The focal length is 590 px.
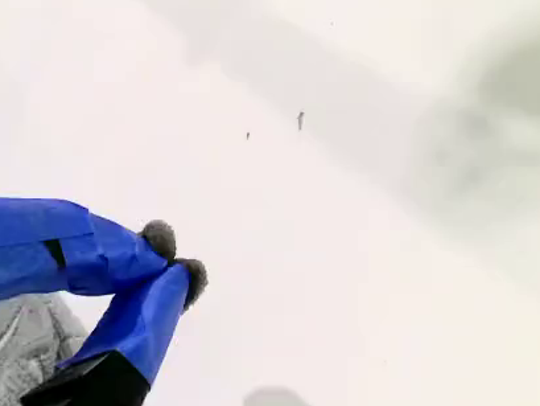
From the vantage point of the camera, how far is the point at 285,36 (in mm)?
243

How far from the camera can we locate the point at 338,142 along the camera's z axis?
0.206 metres

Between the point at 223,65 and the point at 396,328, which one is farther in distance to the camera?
the point at 223,65

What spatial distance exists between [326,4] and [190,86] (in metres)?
0.067

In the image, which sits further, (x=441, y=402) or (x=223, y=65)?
(x=223, y=65)

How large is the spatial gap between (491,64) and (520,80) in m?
0.011

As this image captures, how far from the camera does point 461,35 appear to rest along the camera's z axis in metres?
0.199

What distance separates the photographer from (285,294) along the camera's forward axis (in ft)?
0.619

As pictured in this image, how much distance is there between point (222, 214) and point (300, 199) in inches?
1.22

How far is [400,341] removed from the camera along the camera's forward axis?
16.5 cm

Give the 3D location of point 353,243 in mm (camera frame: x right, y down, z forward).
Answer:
(25, 13, 186)

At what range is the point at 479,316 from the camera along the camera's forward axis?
15.9 centimetres

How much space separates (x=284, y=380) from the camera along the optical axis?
17.4cm

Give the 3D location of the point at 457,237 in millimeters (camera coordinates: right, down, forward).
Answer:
(52, 10, 170)

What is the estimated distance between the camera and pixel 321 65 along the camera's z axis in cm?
22.5

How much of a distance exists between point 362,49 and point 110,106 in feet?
0.415

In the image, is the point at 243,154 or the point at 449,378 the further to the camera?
the point at 243,154

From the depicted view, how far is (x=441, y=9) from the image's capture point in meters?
0.207

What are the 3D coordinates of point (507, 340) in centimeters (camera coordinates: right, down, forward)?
(5.9, 3.4, 15.4)

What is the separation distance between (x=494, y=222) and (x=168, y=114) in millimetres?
146

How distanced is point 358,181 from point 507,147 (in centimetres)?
4.4
